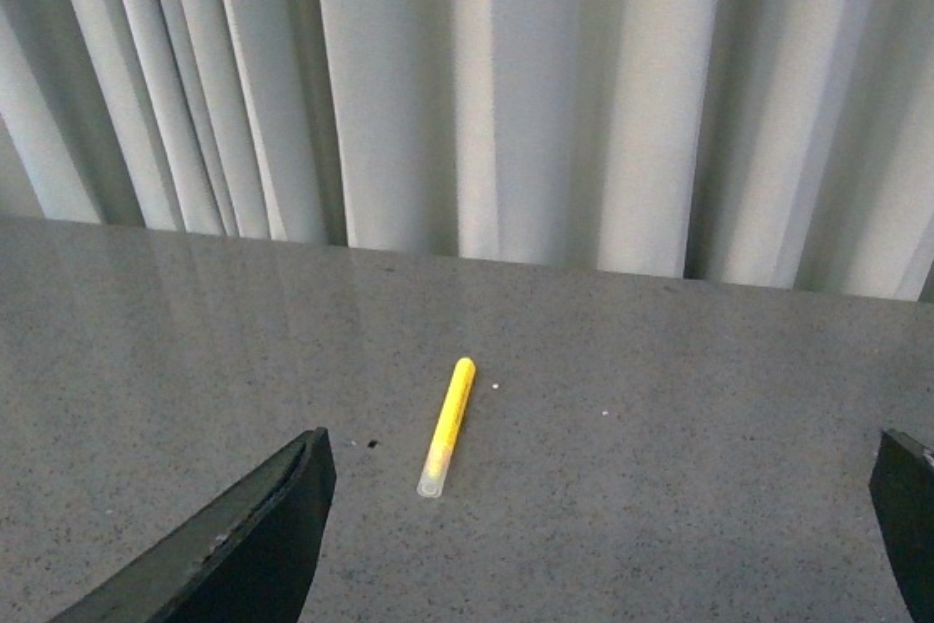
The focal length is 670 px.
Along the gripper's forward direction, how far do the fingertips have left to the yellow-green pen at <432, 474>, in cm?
23.8 centimeters from the fingertips.
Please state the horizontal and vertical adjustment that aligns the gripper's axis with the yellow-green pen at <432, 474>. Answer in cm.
It's 7.4 centimeters to the left and 22.8 centimeters down in the gripper's frame.
